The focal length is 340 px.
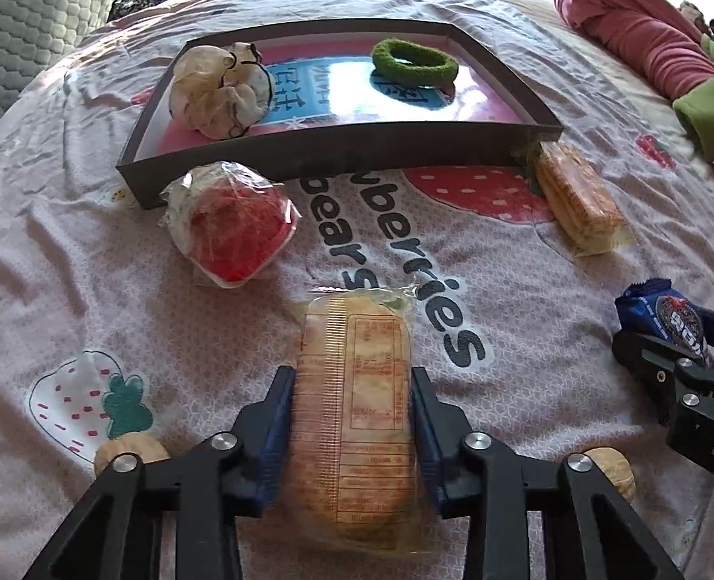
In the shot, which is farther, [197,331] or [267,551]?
[197,331]

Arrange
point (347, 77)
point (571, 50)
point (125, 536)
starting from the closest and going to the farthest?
point (125, 536) → point (347, 77) → point (571, 50)

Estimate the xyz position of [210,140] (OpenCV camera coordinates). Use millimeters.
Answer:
(-103, -105, 210)

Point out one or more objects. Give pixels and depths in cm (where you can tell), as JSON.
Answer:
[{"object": "green fuzzy ring", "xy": [412, 62]}, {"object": "bed", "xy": [55, 295]}, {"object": "shallow dark tray", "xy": [337, 151], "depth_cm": 19.2}]

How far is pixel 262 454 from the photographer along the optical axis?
7.5 centimetres

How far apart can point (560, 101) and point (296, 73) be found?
26.8 centimetres

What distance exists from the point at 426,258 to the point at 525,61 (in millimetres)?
366

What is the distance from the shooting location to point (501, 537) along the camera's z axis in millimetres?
48

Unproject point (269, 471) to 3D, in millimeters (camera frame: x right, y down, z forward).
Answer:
(-22, 45, 75)

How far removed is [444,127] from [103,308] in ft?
0.72

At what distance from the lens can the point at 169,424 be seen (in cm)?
11.7

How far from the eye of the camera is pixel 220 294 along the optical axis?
0.15m

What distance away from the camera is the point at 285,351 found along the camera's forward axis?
0.455 feet

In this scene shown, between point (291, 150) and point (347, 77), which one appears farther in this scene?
point (347, 77)

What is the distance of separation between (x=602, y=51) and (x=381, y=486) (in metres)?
0.91

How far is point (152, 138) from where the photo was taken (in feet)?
0.67

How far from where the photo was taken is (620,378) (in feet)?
0.41

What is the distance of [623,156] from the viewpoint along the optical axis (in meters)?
0.24
